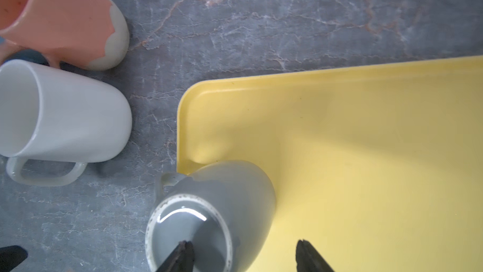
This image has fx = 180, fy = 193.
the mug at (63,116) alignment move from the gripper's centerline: 16.1 cm to the left / 3.9 cm up
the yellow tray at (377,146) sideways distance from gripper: 12.2 cm to the right
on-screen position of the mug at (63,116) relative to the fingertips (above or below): above
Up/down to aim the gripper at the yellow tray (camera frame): up
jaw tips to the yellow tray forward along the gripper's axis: 8.2 cm
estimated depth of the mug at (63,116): 16.0 cm
